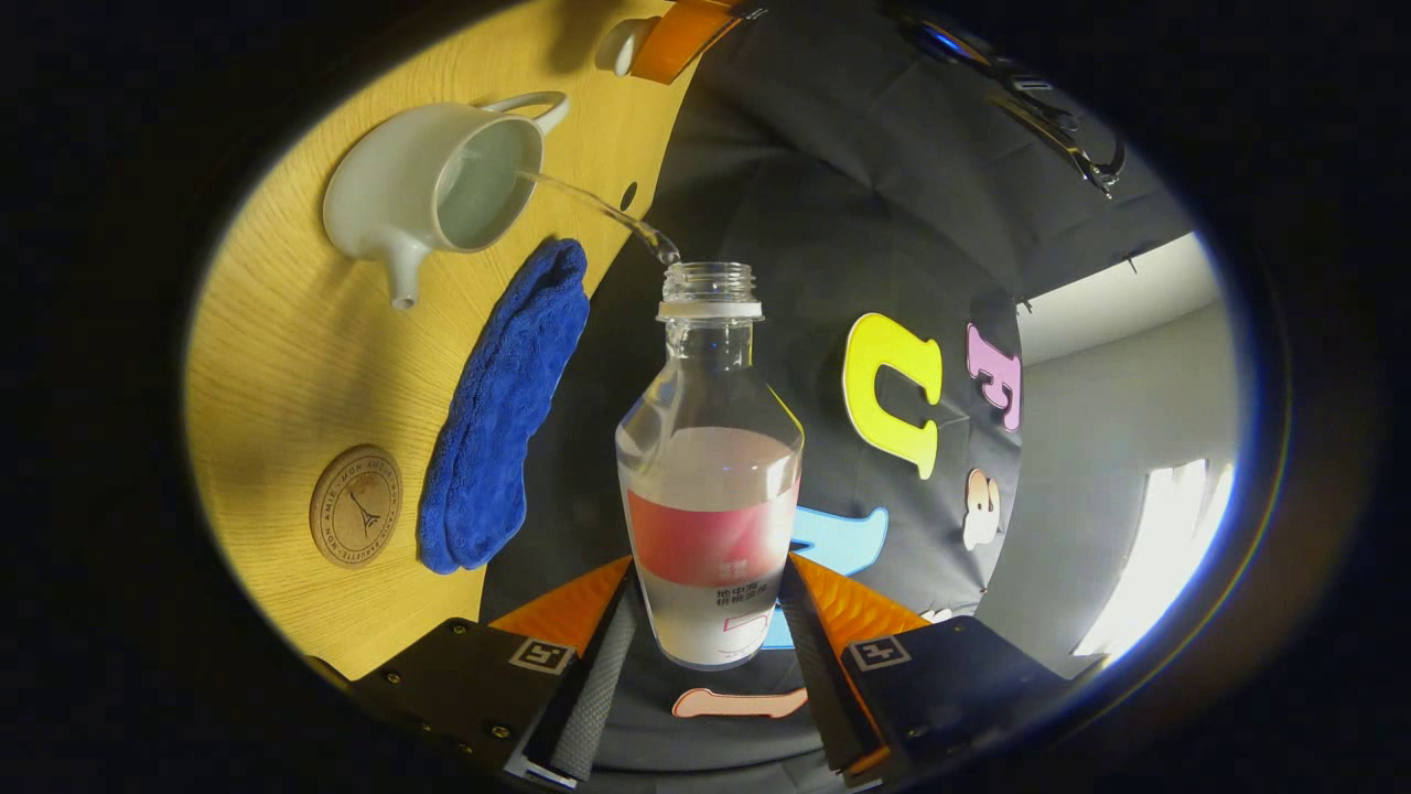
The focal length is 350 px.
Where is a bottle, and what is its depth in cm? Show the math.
Pixel: (708, 431)
Endpoints: (618, 466), (799, 466)
Apparent span = 799 - 618 = 181 px
True span ~ 5.0 cm
Depth = focal length * true span / apparent span = 350 * 5.0 / 181 = 9.7 cm
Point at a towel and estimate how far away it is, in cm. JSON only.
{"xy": [472, 494], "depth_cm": 23.8}
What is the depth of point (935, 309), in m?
0.70
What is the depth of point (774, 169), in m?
0.55
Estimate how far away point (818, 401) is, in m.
0.63
